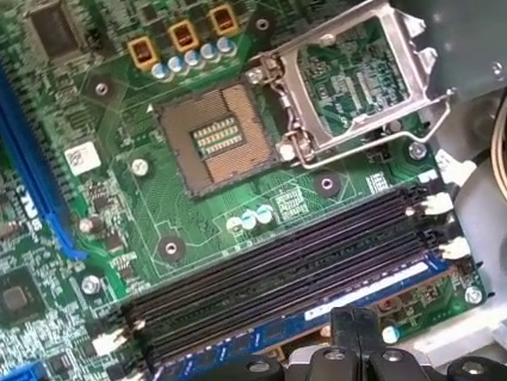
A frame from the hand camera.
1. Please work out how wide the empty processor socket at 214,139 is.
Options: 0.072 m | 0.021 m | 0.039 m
0.039 m
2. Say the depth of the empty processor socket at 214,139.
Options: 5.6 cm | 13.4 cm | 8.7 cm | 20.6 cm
20.6 cm
